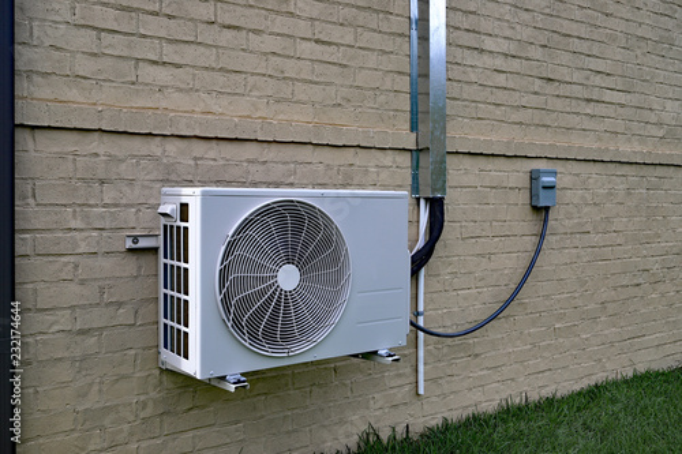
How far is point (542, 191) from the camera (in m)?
4.082
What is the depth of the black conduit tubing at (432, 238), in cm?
351.0
